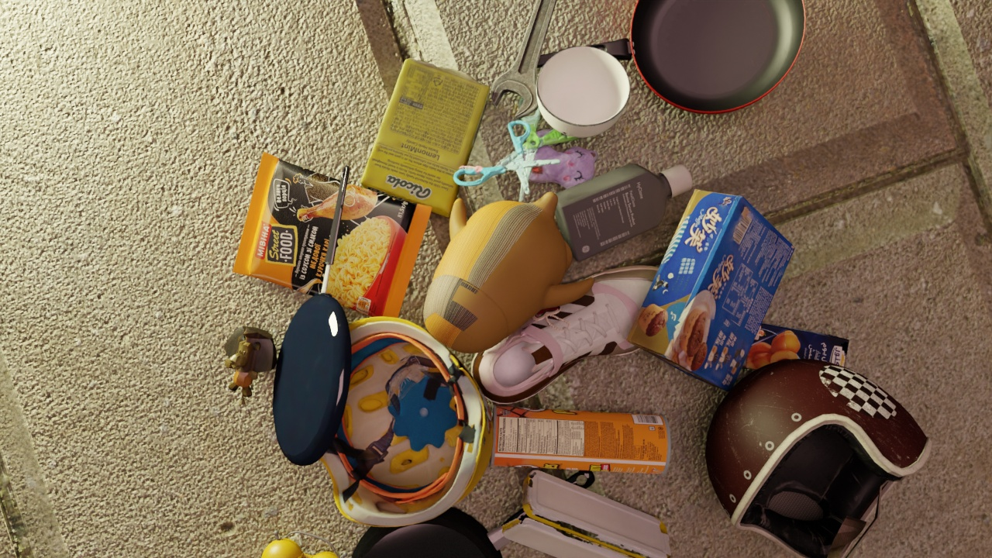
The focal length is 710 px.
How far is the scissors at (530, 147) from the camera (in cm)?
90.3
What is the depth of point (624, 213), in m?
0.880
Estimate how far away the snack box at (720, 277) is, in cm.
86.6
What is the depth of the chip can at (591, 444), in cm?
88.8
